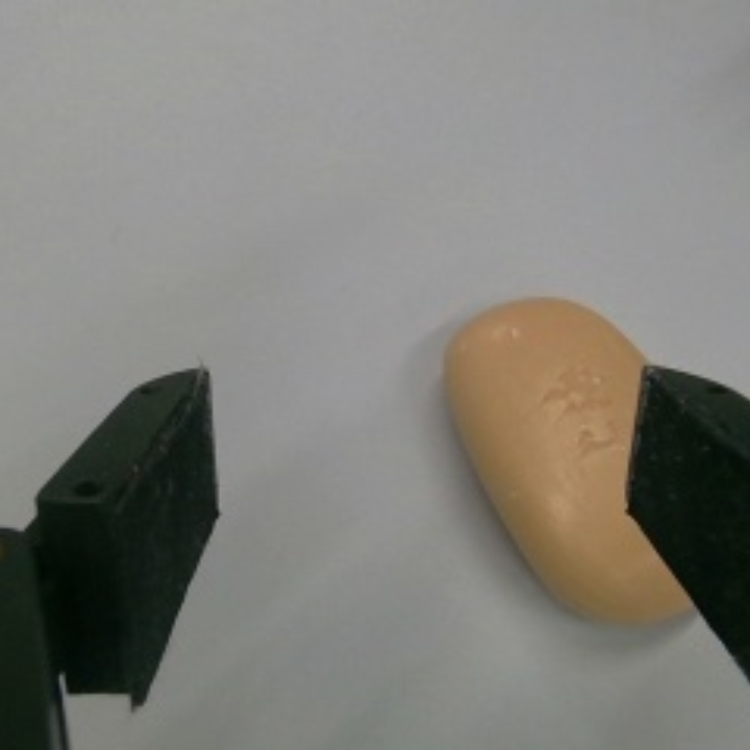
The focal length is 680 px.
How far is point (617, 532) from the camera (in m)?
0.156
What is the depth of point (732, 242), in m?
0.236
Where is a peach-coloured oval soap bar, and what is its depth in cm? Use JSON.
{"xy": [545, 367], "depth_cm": 17.8}
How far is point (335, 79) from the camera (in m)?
0.277
